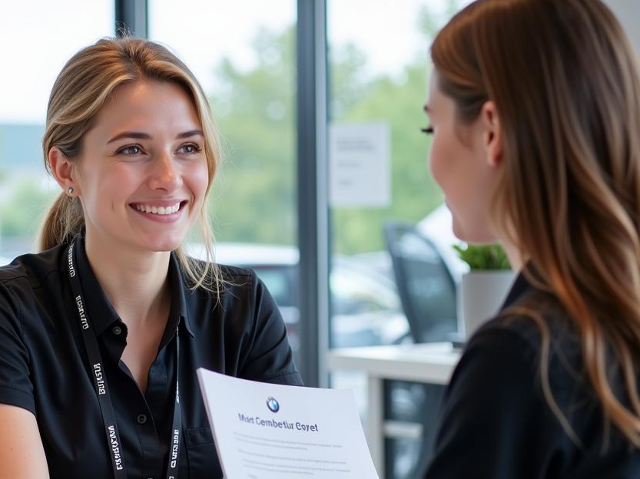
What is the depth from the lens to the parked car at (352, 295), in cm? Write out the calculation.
Edges: (215, 245), (405, 338)
True size across the line of sight ≈ 36.1 cm
Size in the image = √((405 − 215)² + (338 − 245)²) = 212 px
Focal length ≈ 2300 px
Distance from the camera = focal length × true size ÷ size in the image = 2300 × 36.1 ÷ 212 = 391.7 cm
